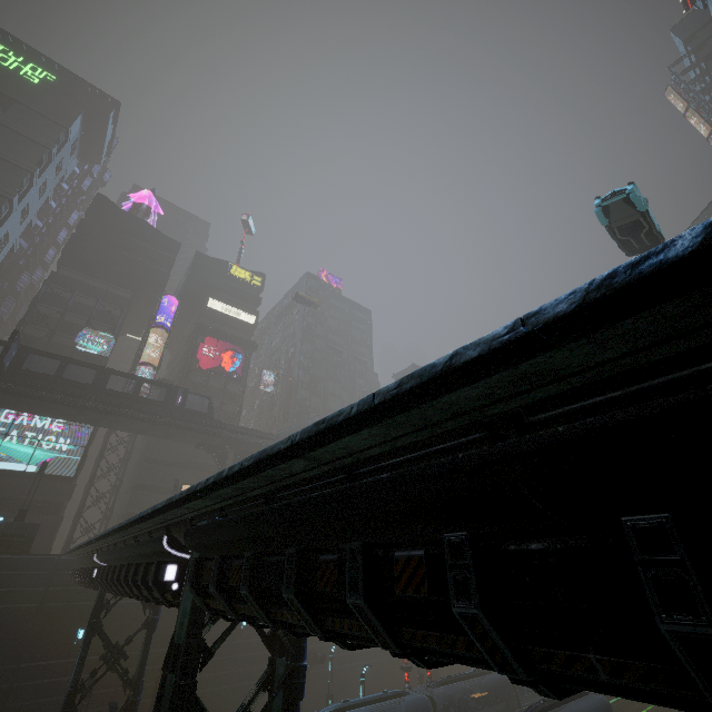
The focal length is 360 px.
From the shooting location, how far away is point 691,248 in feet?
4.76

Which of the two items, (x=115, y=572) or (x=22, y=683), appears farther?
(x=22, y=683)

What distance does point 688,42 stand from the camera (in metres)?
54.5

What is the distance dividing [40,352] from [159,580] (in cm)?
3141

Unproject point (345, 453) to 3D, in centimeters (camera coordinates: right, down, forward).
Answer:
(-12, 115, 419)

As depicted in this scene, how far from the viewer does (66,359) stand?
3145cm

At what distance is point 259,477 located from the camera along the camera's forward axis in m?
5.21

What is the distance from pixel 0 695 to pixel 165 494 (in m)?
19.6

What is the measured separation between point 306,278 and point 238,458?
3981 cm

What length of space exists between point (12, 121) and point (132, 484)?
55.4m

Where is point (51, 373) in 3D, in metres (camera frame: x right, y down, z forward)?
(-33.79, 1.91, 39.53)

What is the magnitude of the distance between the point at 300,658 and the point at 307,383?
5117 cm

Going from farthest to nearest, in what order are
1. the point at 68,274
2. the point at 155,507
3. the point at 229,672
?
the point at 68,274 > the point at 229,672 > the point at 155,507

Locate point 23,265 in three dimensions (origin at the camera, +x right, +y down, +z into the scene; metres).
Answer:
(-62.50, -17.06, 67.00)

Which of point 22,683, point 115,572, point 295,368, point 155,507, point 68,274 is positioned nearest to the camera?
point 155,507

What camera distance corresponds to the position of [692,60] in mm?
55188

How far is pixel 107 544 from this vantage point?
1748cm

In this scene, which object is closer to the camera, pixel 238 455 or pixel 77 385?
pixel 77 385

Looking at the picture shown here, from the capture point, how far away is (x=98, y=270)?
47.2 meters

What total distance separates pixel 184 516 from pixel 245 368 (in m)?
48.6

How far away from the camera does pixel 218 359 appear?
49906 mm

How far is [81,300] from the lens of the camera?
147 feet
